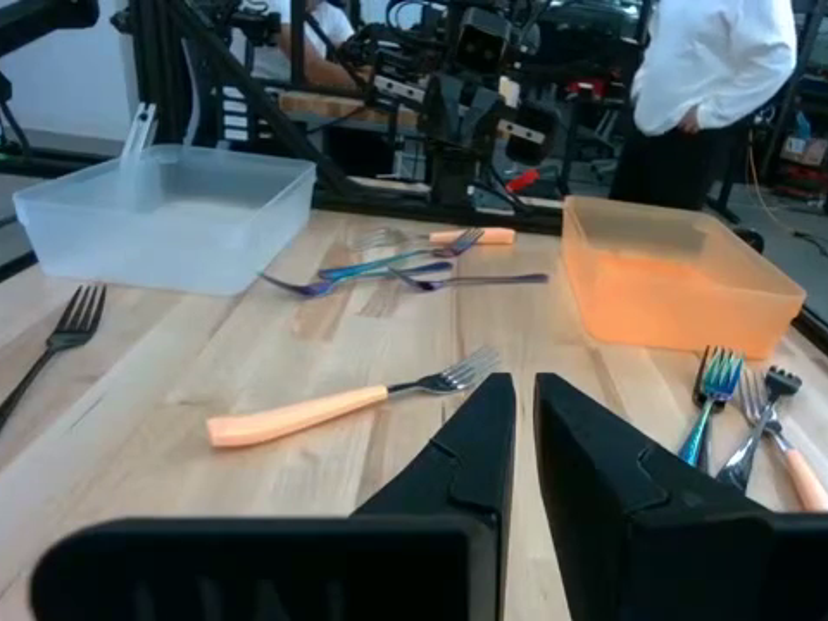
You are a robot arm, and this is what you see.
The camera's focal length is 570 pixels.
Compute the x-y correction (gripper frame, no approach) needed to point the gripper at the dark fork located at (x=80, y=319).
left 28.5cm; down 8.4cm
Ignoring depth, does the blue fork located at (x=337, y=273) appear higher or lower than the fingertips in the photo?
higher
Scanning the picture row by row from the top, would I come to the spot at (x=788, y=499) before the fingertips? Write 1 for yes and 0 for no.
0
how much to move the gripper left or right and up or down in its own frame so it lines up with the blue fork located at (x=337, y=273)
left 13.7cm; down 8.6cm
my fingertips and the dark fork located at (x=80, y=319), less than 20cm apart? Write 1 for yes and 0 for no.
0
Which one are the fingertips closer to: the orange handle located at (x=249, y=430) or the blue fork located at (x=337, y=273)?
the orange handle
